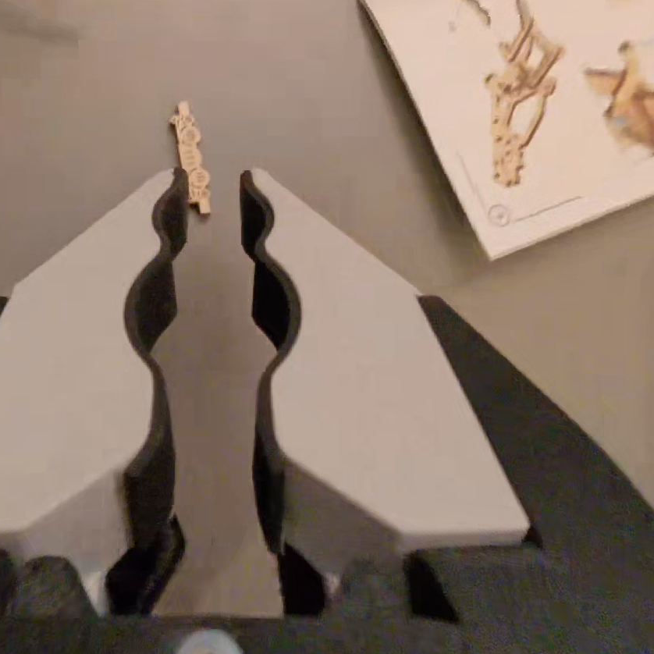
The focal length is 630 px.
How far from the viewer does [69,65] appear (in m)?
0.160

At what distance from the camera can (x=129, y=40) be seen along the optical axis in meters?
0.164

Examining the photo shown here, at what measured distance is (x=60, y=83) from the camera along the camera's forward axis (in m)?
0.159

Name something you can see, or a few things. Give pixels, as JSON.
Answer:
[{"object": "thin wooden strip", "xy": [192, 156]}]

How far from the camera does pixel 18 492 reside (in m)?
0.065

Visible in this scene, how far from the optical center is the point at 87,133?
162 millimetres
